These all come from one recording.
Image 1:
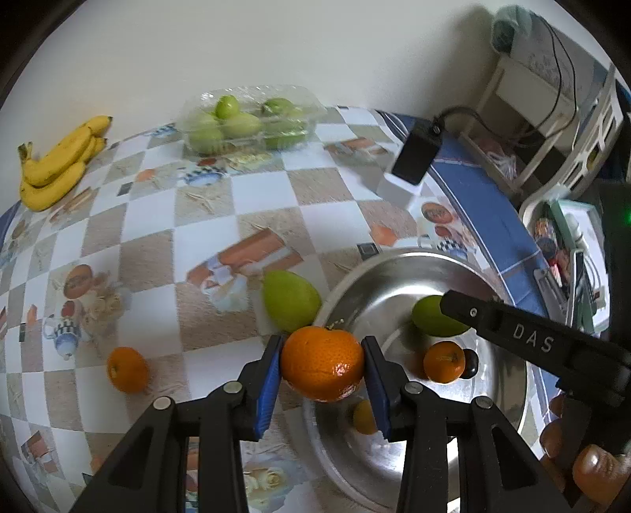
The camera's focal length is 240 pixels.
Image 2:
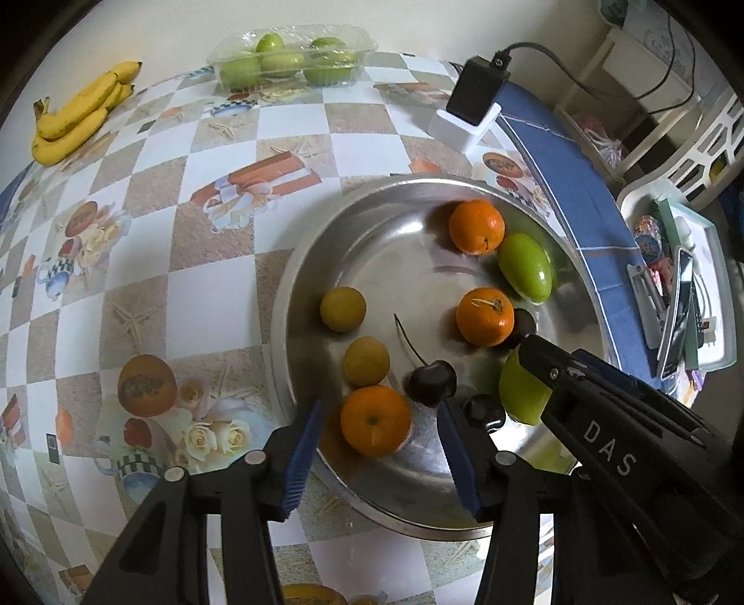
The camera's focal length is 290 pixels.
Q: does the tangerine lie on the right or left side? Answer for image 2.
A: Right.
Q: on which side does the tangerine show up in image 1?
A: Right.
